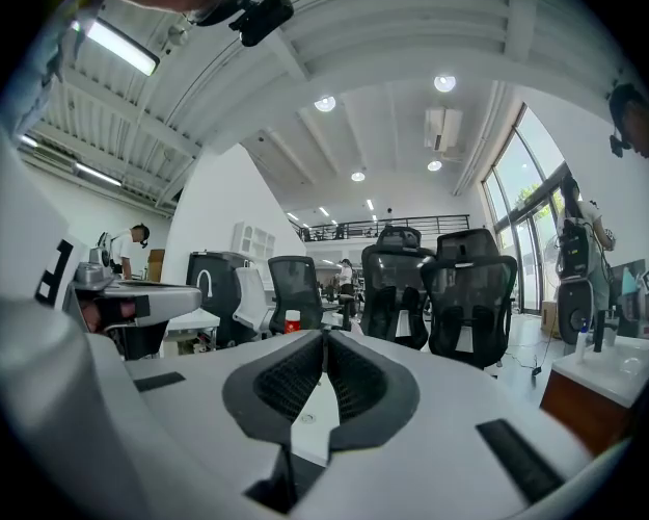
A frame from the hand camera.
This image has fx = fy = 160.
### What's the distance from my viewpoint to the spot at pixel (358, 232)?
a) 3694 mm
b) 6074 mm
b

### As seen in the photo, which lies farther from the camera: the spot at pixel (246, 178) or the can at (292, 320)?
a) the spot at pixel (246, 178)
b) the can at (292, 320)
a

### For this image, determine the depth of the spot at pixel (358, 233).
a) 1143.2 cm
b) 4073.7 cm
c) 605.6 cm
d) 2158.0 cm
c

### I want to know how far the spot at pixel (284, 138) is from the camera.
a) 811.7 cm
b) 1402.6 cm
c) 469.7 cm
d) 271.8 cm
c

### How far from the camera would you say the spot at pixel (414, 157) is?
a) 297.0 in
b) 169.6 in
b

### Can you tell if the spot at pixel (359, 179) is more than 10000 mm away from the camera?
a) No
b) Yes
a

